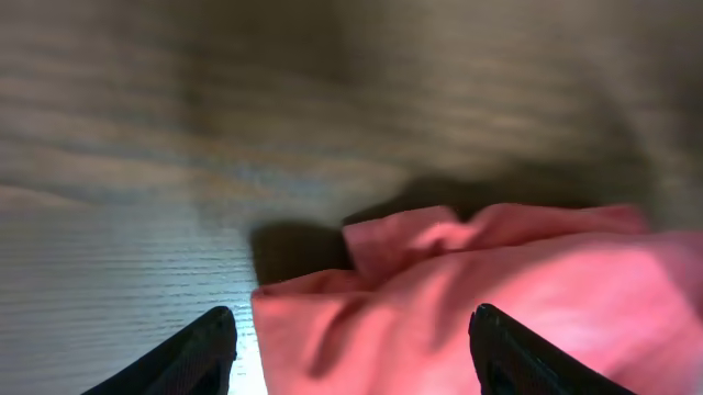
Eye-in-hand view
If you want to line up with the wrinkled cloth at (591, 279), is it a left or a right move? right
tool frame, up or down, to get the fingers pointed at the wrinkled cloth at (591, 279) down
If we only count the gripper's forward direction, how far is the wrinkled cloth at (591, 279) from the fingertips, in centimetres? 7 centimetres
